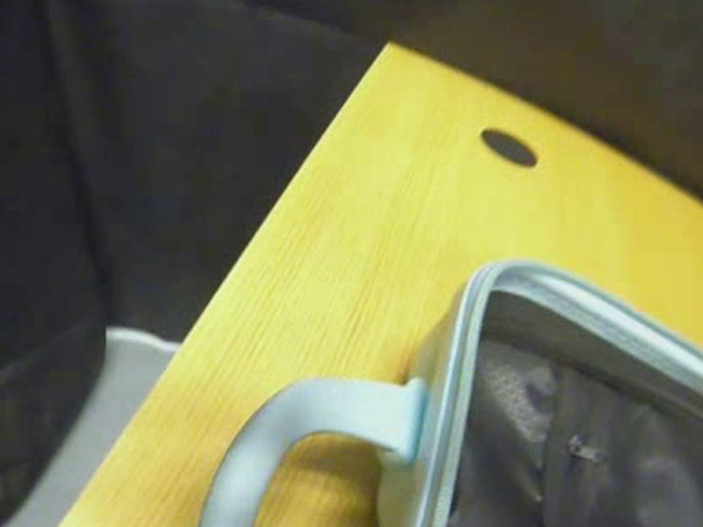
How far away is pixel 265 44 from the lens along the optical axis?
0.590 metres

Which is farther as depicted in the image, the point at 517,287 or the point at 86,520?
the point at 517,287

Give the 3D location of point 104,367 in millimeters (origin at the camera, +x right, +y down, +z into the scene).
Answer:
(-402, 194, 883)

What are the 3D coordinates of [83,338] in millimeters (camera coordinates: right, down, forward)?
(-413, 130, 827)

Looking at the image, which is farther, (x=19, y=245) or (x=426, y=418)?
(x=19, y=245)

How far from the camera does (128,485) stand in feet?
0.619

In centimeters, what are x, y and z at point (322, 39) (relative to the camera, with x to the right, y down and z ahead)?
(-2.0, -27.0, 58.0)

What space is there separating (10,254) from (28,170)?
12.3 cm

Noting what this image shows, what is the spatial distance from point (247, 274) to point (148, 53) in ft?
1.453

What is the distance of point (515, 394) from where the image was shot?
9.69 inches

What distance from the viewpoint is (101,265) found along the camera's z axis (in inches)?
32.56

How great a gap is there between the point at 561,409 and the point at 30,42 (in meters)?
0.605

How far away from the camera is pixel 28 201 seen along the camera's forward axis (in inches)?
24.24

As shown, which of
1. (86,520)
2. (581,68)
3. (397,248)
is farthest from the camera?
(581,68)

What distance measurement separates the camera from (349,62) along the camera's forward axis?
599 millimetres

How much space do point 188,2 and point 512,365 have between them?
526mm

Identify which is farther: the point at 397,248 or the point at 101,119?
the point at 101,119

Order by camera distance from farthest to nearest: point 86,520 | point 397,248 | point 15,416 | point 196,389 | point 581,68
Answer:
1. point 15,416
2. point 581,68
3. point 397,248
4. point 196,389
5. point 86,520

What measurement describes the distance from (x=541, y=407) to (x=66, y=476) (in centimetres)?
75.5

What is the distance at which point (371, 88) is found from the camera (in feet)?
1.613

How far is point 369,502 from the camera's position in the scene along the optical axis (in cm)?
21.6

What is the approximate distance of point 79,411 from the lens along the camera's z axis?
810 mm

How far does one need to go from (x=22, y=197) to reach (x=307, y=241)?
1.518 ft
